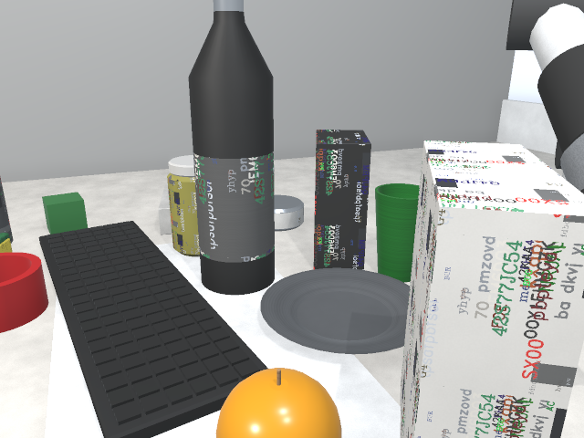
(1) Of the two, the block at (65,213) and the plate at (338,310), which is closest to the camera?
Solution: the plate
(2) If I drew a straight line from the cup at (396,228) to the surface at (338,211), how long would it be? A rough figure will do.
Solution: 7 centimetres
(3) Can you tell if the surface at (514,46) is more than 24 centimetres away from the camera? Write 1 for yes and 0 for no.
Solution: 1
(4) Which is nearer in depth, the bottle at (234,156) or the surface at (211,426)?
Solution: the surface at (211,426)
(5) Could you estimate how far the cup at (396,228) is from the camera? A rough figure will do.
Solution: 55 centimetres
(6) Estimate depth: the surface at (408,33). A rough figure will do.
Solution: 124 centimetres
